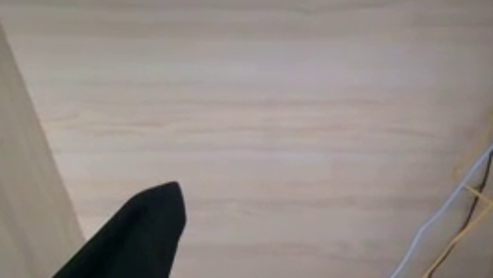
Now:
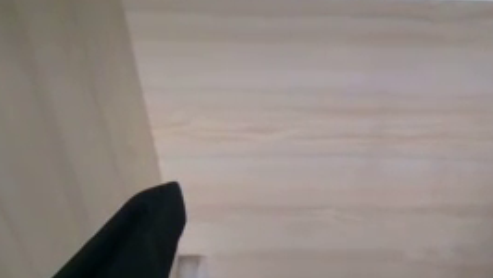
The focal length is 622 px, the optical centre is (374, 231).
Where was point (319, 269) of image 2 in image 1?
[232, 262]
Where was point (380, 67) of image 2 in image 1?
[258, 59]
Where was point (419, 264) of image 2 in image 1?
[333, 257]
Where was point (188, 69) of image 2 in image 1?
[67, 62]
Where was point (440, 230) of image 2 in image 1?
[347, 223]
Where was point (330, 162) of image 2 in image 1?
[225, 154]
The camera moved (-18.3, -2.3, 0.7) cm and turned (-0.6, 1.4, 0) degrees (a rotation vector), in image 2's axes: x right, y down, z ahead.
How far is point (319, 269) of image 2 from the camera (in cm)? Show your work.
Same point in image 1: (232, 262)
Lens distortion: small
Without the rotation = (232, 262) rotated by (0.6, -1.4, 0) degrees = (216, 256)
Shift in x = 216 - 319 = -103 px
Pixels from centre = 216 - 374 = -158 px
Depth = (focal length · move right - pixels from centre · move ahead) / shift = (622 · (-18.3) - (-158) · 0.7) / (-103) = (-11382.6 - (-110.6)) / (-103) = -11272 / (-103) = 109.4 cm
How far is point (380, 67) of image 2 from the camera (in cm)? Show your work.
Same point in image 1: (258, 59)
Lens distortion: small
Without the rotation = (258, 59) rotated by (0.6, -1.4, 0) degrees = (242, 51)
Shift in x = 242 - 380 = -138 px
Pixels from centre = 242 - 374 = -132 px
Depth = (focal length · move right - pixels from centre · move ahead) / shift = (622 · (-18.3) - (-132) · 0.7) / (-138) = (-11382.6 - (-92.4)) / (-138) = -11290.2 / (-138) = 81.8 cm
